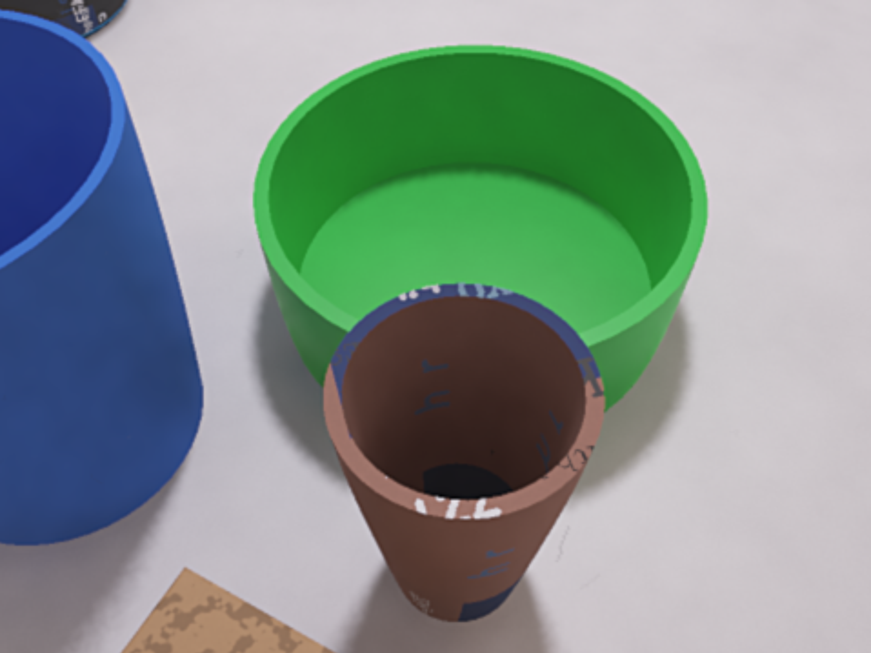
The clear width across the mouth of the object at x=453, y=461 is 5 centimetres.
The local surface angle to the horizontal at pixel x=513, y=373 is 84 deg.
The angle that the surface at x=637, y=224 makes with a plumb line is 6 deg.
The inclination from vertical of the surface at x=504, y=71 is 1 deg.
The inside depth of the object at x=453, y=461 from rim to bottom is 8 centimetres.
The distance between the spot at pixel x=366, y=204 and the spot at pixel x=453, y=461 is 13 centimetres.
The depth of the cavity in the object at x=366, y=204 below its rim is 5 centimetres.
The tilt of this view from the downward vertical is 38 deg.
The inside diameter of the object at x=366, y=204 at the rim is 13 centimetres.
